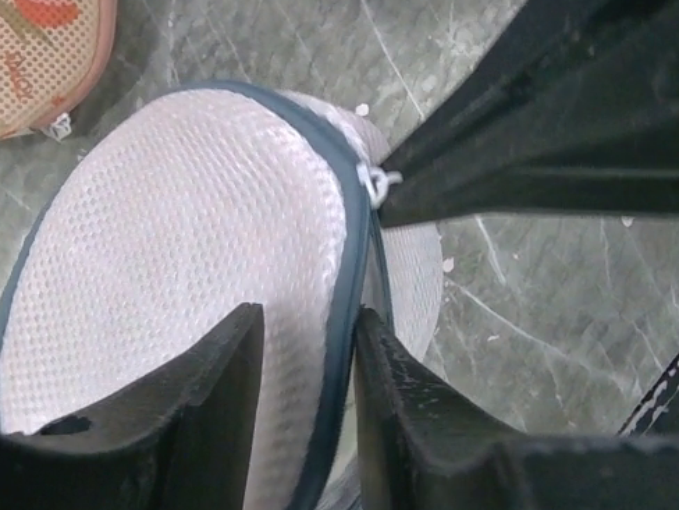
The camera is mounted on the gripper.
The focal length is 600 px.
Input: Looking at this photo, is the spot at pixel (121, 55) farther from the camera than the spot at pixel (362, 254)?
Output: yep
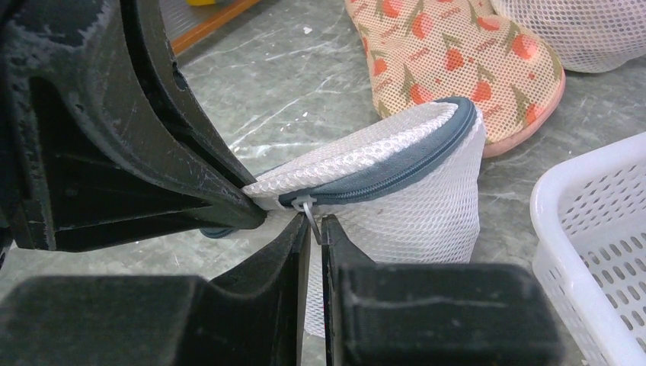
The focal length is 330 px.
Input: Looking at this photo, is the spot at pixel (283, 284) farther from the camera than the spot at pixel (407, 46)?
Output: nope
